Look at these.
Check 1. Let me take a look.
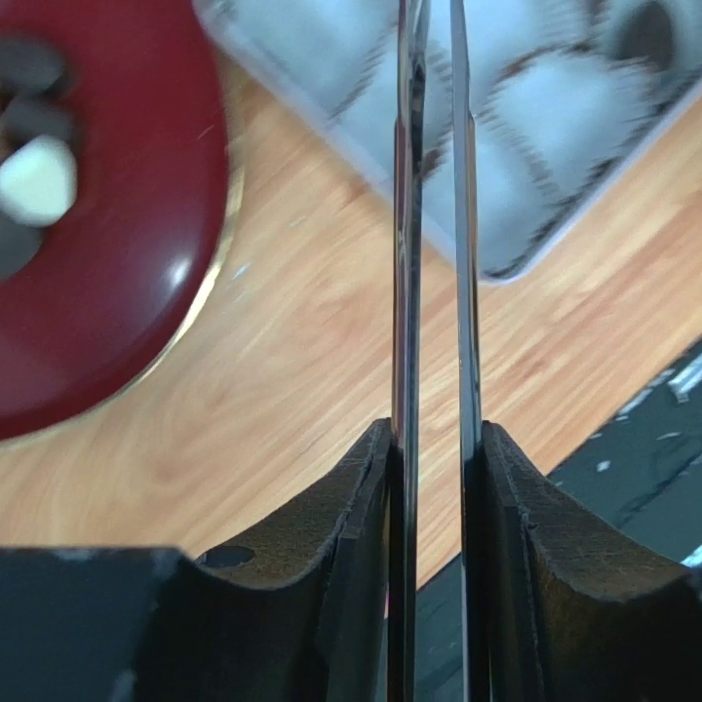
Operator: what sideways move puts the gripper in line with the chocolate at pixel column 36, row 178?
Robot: Estimate: 17.9 cm left.
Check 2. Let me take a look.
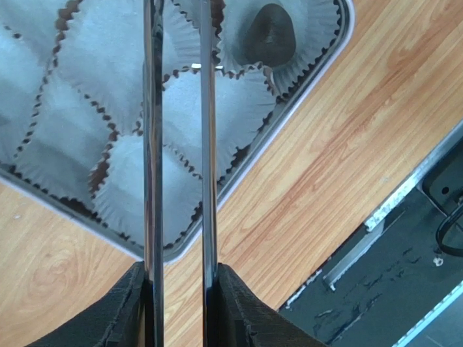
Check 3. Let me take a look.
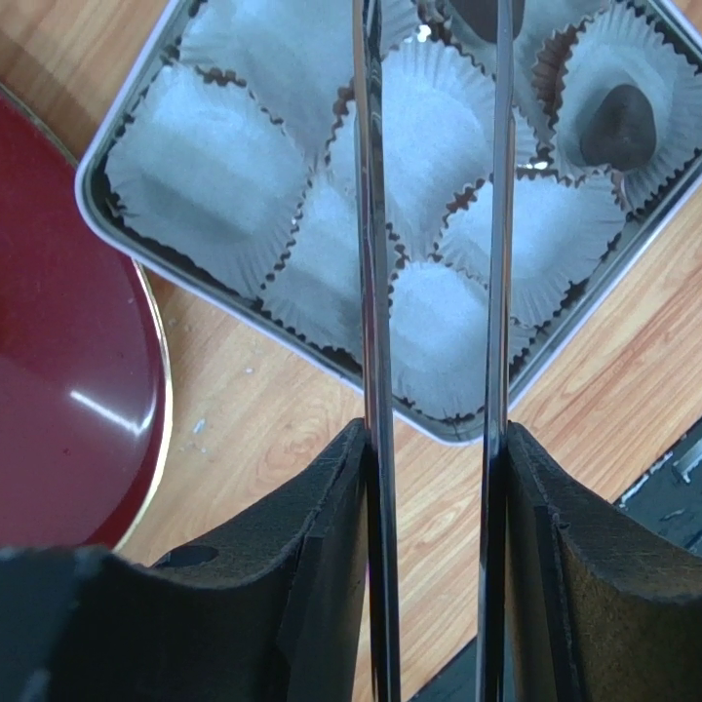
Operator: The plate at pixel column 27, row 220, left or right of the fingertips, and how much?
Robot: It's 16.9 cm left.
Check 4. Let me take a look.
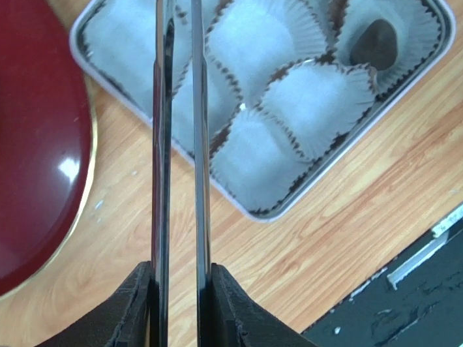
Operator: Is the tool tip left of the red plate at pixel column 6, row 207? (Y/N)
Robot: N
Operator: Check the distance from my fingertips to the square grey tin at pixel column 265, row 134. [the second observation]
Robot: It measures 13.1 cm.
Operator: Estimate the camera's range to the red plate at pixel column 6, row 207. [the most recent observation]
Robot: It's roughly 33.7 cm from the lens.
